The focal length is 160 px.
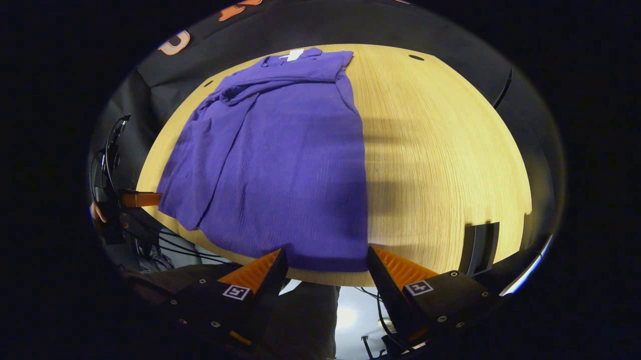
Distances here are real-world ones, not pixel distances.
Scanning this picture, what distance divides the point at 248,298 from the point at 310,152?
0.572 feet

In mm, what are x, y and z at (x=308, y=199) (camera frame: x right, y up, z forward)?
(-13, -18, 170)

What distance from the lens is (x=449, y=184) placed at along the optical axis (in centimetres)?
14.7

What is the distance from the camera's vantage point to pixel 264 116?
221mm

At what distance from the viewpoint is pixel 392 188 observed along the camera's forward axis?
160mm

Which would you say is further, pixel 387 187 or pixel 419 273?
pixel 387 187

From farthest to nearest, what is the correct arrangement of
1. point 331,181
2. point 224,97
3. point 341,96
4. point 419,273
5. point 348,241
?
point 224,97 → point 341,96 → point 331,181 → point 348,241 → point 419,273

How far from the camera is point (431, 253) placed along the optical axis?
129 millimetres

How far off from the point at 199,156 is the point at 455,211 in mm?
371

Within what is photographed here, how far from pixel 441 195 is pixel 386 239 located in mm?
87

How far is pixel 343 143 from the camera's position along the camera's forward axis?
0.600 feet

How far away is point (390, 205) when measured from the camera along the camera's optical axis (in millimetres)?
155

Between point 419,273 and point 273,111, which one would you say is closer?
point 419,273

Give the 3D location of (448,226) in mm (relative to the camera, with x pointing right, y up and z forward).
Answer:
(144, -53, 133)

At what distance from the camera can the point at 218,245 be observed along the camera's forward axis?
173mm

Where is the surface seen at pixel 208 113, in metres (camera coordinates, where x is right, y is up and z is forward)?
(-0.258, 0.185, 0.264)

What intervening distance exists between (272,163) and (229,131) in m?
0.116

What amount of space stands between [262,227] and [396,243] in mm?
147

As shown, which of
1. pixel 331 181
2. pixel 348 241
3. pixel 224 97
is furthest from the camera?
pixel 224 97

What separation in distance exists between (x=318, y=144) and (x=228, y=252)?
8.05 inches

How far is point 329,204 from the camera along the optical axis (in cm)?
16.5

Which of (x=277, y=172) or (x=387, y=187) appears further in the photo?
(x=277, y=172)

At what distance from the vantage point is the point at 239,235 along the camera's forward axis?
0.556ft
